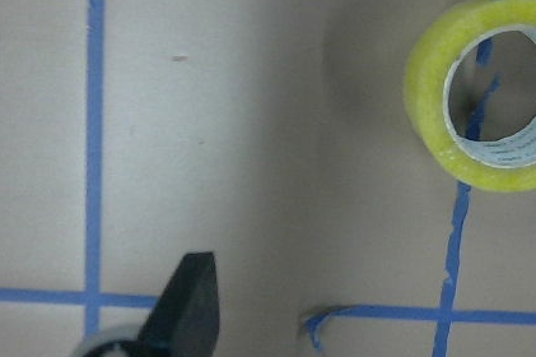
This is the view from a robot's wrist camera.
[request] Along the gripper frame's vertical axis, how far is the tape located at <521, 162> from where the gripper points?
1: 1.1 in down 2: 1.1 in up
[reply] 1
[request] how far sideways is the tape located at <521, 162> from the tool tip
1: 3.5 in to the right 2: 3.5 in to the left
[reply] 1
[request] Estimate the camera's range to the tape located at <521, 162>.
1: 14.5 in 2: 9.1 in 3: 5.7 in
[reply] 1
